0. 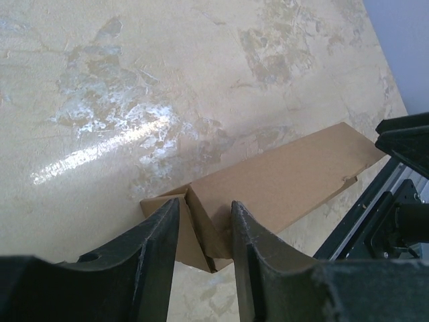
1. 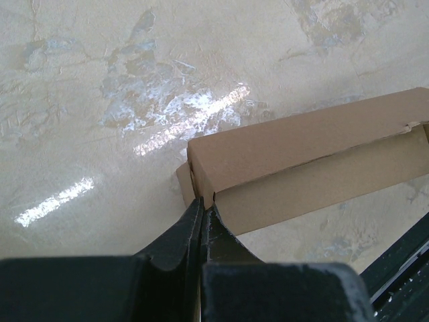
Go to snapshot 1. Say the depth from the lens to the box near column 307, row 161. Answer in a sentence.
I'd estimate 136 millimeters.
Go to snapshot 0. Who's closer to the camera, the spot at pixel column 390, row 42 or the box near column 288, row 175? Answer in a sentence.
The box near column 288, row 175 is closer to the camera.
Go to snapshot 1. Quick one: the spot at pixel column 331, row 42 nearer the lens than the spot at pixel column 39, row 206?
No
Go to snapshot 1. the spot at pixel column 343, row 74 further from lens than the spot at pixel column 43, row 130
Yes
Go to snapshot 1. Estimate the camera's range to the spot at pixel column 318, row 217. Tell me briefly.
Depth: 267 millimeters.
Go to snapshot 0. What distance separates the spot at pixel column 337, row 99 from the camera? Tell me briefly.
Roughly 424 millimeters.
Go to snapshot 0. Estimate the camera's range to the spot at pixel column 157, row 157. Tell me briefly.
243 millimeters or so.
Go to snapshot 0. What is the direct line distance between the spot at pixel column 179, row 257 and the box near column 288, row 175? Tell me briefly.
Roughly 97 millimeters in a straight line.
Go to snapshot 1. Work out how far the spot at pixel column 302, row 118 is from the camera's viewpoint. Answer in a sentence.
The spot at pixel column 302, row 118 sits about 159 millimeters away.
